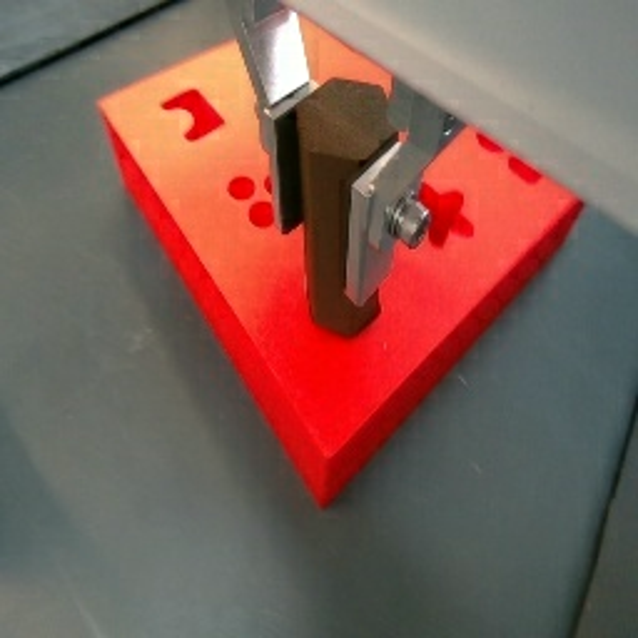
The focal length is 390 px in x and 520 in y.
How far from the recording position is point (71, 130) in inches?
12.37

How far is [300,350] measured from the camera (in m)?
0.168

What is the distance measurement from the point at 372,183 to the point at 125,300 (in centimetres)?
18.0

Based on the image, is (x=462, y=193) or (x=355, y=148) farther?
(x=462, y=193)

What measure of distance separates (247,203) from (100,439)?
0.119 m

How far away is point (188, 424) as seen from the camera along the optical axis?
0.203 meters

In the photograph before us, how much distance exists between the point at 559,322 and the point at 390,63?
22.0cm

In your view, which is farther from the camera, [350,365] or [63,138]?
[63,138]

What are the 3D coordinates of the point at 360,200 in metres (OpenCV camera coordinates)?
(0.015, -0.027, 0.120)

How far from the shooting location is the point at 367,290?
14.5 cm

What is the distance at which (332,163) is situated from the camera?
12.9 cm

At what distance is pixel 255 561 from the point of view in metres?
0.175

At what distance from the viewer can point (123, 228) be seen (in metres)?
0.267

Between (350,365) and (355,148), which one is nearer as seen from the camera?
(355,148)

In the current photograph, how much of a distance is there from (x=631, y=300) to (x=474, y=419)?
13.8cm

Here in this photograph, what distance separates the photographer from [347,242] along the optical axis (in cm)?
14.6

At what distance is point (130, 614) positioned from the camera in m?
0.163

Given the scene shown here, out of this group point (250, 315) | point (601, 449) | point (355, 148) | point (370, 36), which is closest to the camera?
point (370, 36)

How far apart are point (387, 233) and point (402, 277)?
0.066 meters

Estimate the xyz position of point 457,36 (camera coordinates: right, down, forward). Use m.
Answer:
(0.024, -0.035, 0.064)

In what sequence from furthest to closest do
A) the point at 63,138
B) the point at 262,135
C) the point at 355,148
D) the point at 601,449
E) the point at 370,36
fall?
the point at 63,138 > the point at 601,449 > the point at 262,135 > the point at 355,148 > the point at 370,36

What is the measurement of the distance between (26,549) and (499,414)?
0.780ft

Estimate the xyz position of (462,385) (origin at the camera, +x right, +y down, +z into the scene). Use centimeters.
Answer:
(8.5, 2.8, 21.9)
